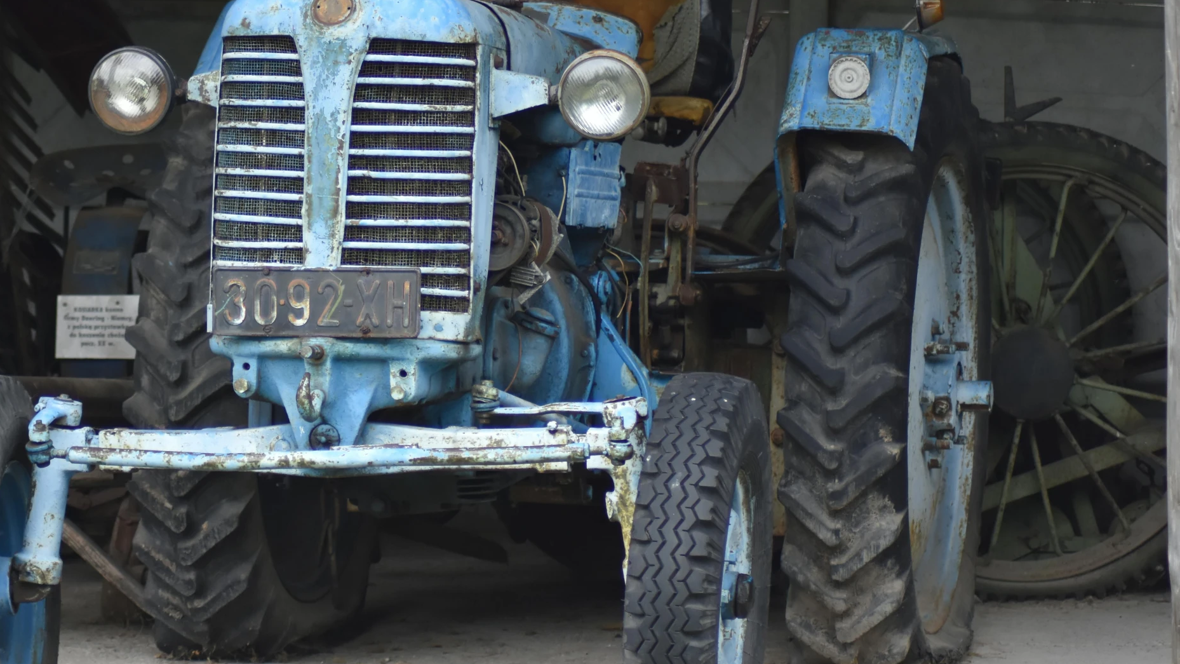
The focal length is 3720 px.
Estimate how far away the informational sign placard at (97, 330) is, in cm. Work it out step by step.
Endpoints: (56, 324), (134, 324)
Actual span ≈ 27.1 cm
Span in the image = 134 - 56 = 78 px
Distance from the camera = focal length · actual span / span in the image = 3720 · 27.1 / 78 = 1292.5 cm
